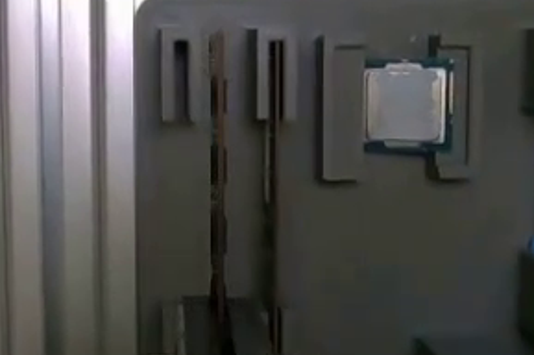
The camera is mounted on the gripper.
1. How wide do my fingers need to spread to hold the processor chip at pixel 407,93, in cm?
3.4 centimeters.
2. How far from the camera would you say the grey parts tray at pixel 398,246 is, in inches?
11.9 inches.
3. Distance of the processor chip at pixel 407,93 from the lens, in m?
0.288 meters.
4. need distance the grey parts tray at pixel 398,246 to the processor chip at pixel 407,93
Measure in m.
0.064 meters.
